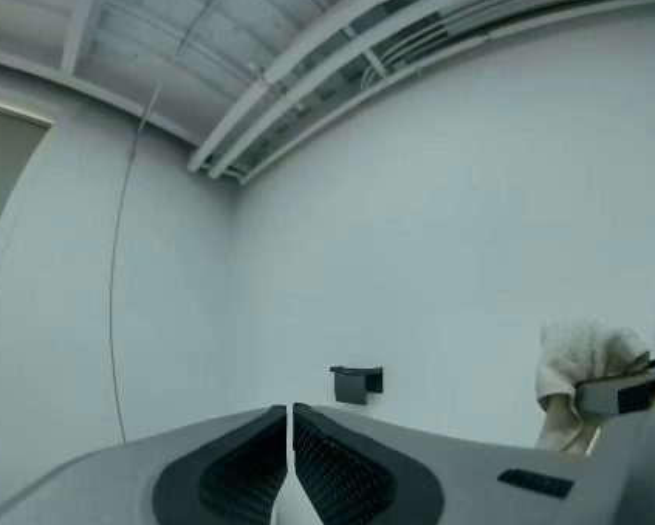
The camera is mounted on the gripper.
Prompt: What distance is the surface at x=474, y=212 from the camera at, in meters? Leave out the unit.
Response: 0.81

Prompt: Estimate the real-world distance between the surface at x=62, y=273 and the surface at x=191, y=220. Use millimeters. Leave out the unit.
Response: 923

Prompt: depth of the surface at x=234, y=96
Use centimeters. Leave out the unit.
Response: 147

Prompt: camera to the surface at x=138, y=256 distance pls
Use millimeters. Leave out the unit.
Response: 1160

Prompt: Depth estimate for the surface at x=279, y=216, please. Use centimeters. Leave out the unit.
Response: 145

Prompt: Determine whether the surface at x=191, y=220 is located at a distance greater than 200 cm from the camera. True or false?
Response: false

